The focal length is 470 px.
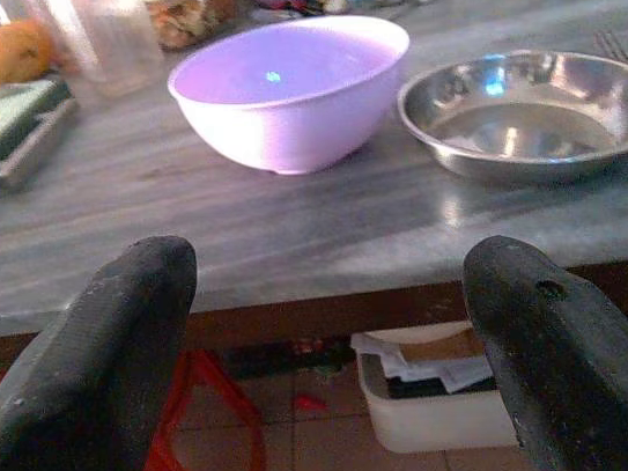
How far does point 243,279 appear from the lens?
22.5 centimetres

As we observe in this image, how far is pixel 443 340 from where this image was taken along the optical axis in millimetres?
711

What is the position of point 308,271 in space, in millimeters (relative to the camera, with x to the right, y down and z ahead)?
(-3, 17, 223)

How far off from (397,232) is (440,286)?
0.033m

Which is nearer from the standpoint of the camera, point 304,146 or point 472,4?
point 304,146

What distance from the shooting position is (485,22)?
451mm

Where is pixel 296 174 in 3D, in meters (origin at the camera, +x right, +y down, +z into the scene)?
(-0.010, -0.036, 0.274)

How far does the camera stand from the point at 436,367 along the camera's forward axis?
0.693 meters

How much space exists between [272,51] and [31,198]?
0.197m

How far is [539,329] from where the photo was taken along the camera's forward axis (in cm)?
7.4

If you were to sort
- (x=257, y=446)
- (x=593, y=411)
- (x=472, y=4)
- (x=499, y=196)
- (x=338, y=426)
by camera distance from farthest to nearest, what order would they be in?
(x=338, y=426) > (x=257, y=446) > (x=472, y=4) > (x=499, y=196) > (x=593, y=411)

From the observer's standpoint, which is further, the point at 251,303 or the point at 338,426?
the point at 338,426

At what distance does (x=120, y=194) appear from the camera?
11.99 inches

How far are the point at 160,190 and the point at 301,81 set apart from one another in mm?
121

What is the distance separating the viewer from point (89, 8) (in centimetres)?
41.2

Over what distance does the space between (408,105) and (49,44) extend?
1.591 feet

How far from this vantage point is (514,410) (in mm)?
82

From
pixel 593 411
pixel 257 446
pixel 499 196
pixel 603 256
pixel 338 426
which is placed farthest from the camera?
pixel 338 426

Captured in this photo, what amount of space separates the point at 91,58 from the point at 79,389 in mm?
457

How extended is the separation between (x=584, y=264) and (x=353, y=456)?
2.481ft

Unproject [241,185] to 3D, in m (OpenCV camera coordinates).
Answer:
(-0.045, -0.031, 0.288)

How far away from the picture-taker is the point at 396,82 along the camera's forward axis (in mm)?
251
